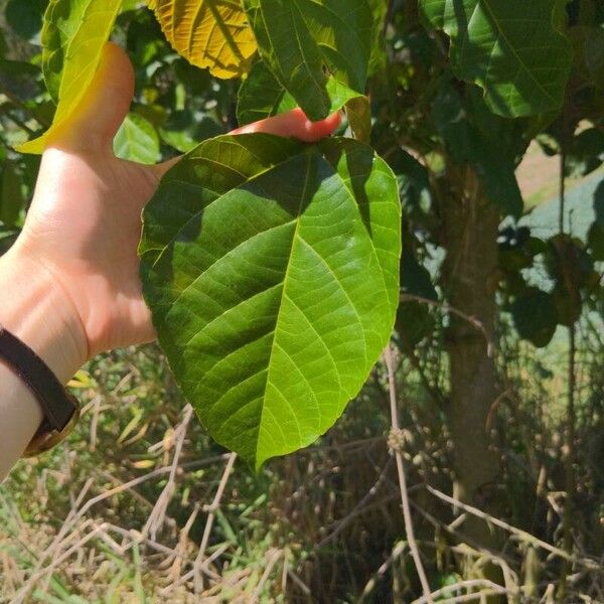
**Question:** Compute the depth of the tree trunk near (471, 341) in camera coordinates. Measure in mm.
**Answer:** 2725

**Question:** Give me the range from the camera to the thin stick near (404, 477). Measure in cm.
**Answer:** 222.6

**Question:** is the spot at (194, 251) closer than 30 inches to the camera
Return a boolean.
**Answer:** false

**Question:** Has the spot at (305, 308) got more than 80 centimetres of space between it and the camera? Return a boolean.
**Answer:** true

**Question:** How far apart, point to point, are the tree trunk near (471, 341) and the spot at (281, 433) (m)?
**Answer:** 1.351

